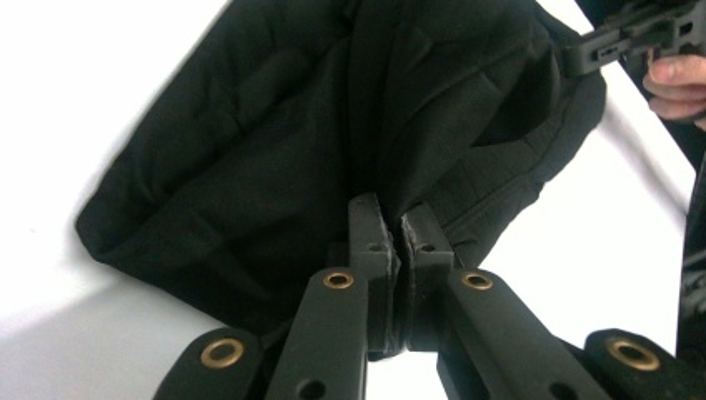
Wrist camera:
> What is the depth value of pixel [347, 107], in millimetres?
~155 mm
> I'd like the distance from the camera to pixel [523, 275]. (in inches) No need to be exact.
~8 in
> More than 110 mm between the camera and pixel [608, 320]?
Yes
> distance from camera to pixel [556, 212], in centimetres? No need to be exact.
~24 cm
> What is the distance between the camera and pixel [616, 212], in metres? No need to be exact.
~0.29 m
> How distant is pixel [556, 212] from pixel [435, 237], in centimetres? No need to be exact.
~19 cm
